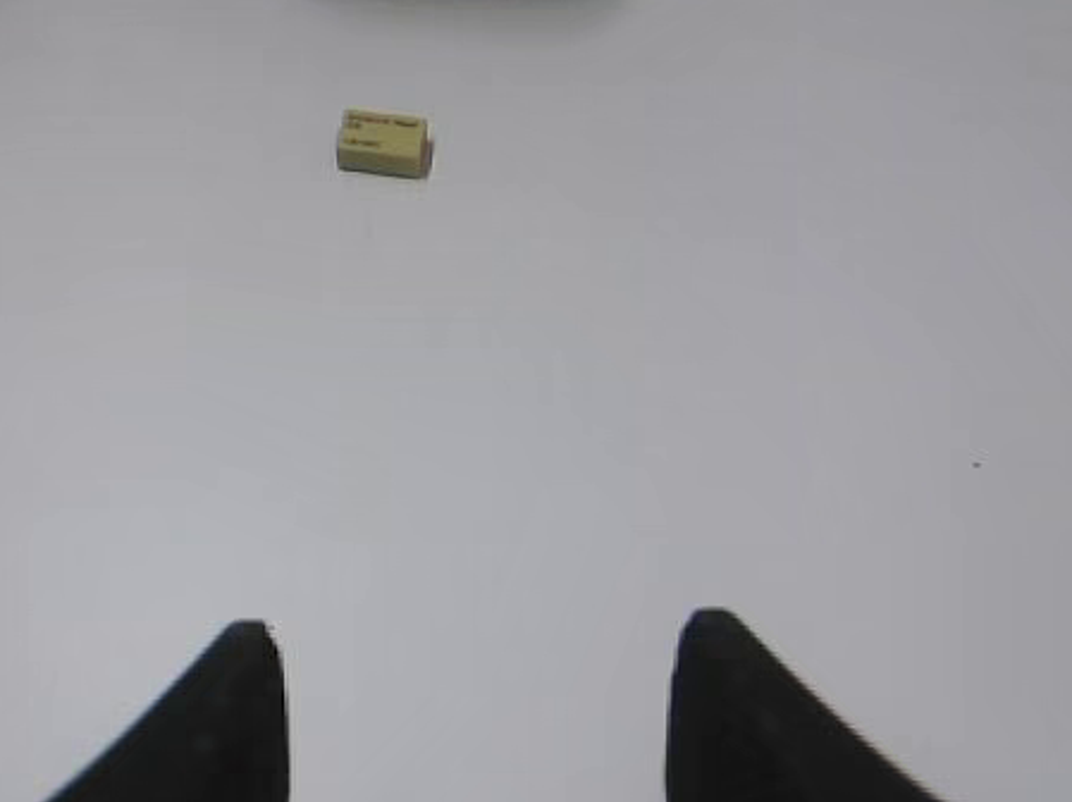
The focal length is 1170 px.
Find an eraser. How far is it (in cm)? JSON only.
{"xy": [378, 142], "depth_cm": 43.5}
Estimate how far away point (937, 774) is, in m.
0.33
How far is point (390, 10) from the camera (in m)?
0.48
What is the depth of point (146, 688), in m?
0.34
